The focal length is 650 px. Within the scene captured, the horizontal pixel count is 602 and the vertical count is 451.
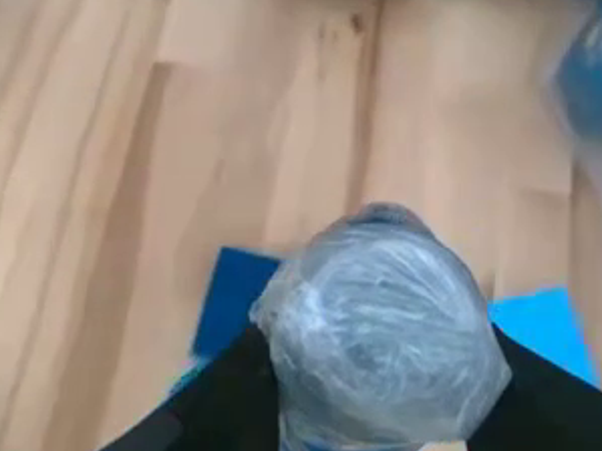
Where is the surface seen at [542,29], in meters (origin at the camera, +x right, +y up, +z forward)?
(0.170, 0.138, 0.457)

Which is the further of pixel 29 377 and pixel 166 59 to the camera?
pixel 166 59

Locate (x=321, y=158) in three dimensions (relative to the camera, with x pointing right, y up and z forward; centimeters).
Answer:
(1.3, 4.2, 40.9)

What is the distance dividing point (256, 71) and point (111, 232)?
0.141 m

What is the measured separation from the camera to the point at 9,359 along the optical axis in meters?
0.352

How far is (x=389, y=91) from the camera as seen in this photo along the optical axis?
430 millimetres

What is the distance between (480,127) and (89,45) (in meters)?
0.260

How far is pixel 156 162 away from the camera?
0.402 metres

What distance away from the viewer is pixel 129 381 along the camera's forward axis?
1.149ft

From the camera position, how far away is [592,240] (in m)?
0.397

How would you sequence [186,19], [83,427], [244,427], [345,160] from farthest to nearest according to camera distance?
[186,19], [345,160], [83,427], [244,427]

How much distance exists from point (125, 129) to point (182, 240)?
8.3cm

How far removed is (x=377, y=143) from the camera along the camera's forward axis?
415 mm

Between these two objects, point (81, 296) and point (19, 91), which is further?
point (19, 91)

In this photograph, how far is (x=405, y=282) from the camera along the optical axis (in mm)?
88

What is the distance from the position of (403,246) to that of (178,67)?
364mm

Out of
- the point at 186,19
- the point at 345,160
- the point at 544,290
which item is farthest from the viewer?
the point at 186,19

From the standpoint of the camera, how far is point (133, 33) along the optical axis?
17.23 inches

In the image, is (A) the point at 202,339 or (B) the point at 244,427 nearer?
(B) the point at 244,427

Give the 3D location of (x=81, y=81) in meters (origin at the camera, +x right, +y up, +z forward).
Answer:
(-0.140, 0.092, 0.421)

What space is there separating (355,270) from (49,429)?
30.2 centimetres

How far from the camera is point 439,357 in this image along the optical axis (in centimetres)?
8.3

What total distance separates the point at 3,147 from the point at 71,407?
0.165 m
